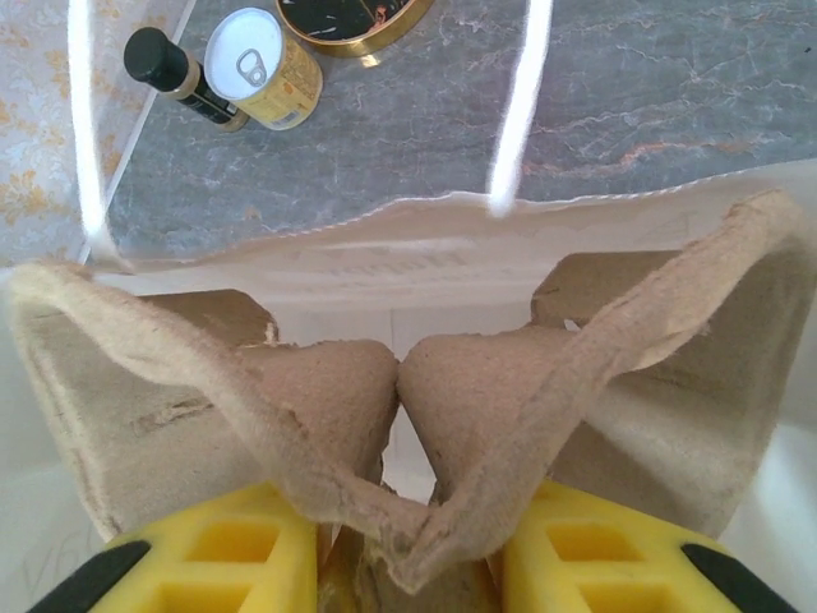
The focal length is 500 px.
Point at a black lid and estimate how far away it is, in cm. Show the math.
Location: (155, 60)
Endpoints: (144, 82), (167, 38)
Apparent size = √((167 - 144)² + (82 - 38)²) = 50 px
True size ≈ 3.7 cm
Distance = focal length × true size / apparent size = 500 × 3.7 / 50 = 37.0 cm
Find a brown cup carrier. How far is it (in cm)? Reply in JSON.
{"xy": [253, 420], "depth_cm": 6.8}
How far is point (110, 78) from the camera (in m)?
0.533
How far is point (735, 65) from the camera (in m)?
0.330
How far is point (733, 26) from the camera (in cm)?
33.3
